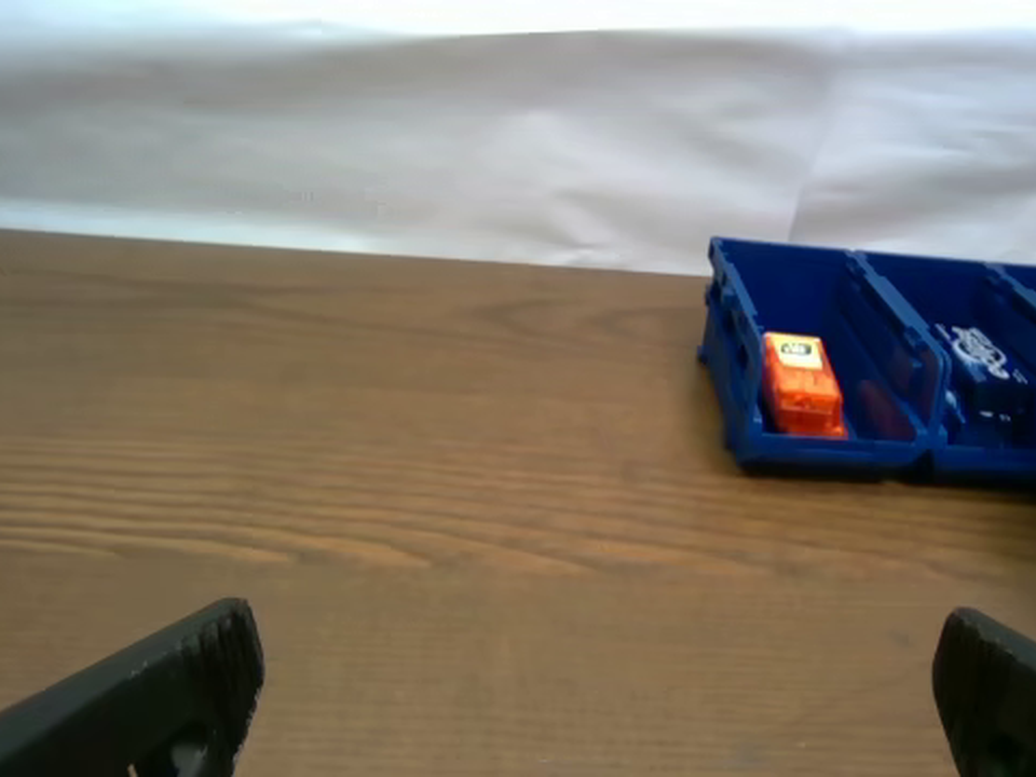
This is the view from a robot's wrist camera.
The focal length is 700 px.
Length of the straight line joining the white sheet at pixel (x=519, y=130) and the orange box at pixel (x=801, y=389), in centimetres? About 32.0 centimetres.
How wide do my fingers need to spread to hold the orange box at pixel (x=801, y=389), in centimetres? About 4.2 centimetres.
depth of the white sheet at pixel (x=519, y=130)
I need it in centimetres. About 56.2 centimetres.
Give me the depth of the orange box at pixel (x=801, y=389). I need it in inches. About 15.5 inches.
